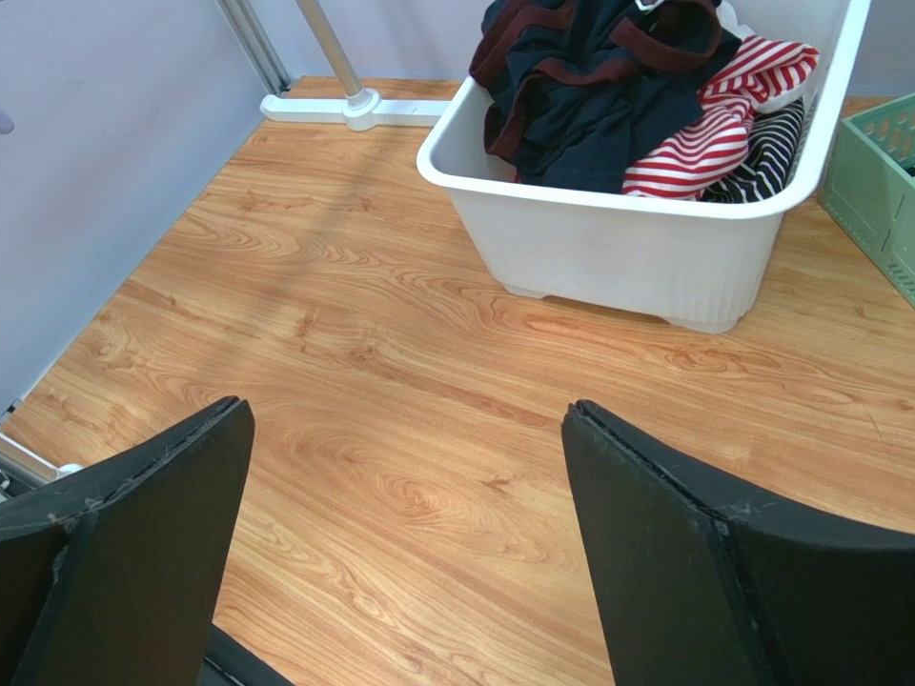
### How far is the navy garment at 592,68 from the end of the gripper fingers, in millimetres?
400 mm

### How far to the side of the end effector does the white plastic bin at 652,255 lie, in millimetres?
176 mm right

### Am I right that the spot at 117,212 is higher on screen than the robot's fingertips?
yes

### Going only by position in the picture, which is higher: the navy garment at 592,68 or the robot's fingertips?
the navy garment at 592,68

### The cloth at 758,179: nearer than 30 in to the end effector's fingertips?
yes

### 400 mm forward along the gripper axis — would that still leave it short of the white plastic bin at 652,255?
no

